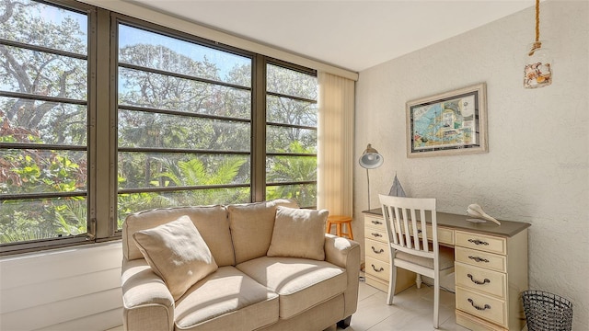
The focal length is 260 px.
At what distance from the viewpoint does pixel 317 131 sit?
3.26m

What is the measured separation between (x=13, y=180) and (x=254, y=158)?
1807mm

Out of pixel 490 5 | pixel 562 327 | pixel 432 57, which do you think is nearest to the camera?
pixel 562 327

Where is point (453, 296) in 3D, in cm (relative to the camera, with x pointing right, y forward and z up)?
(152, 253, -125)

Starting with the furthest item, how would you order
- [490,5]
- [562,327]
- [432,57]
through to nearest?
1. [432,57]
2. [490,5]
3. [562,327]

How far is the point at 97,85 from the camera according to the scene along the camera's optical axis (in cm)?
202

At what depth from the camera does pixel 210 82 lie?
2.58 meters

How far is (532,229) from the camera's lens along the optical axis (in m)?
2.11

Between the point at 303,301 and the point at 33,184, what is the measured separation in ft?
6.61

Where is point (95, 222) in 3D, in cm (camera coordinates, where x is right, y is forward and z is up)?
(-151, 201, -43)

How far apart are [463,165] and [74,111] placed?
10.9 ft

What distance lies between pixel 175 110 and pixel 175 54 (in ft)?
1.68

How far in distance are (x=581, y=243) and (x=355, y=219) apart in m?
2.07

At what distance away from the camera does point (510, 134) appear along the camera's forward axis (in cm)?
223

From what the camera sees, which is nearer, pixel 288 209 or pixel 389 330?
pixel 389 330

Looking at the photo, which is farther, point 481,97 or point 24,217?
point 481,97

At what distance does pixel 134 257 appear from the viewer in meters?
1.81

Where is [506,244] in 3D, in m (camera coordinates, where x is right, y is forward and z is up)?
(1.43, 1.79, -0.53)

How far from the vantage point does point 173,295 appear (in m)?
1.53

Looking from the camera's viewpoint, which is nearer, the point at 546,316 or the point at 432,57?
the point at 546,316

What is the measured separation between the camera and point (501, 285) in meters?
1.82

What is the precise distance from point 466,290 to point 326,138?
2.01 meters

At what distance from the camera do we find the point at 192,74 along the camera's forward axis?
2496 millimetres
